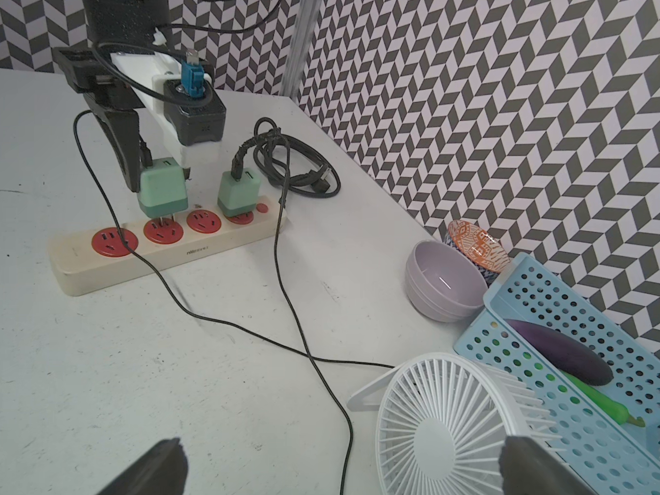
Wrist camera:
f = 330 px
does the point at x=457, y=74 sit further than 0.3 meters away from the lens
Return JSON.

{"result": true}

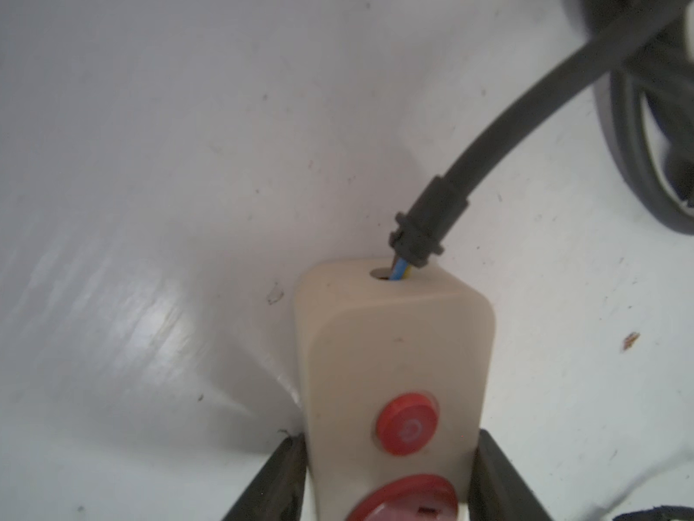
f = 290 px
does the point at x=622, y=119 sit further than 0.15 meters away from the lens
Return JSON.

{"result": false}

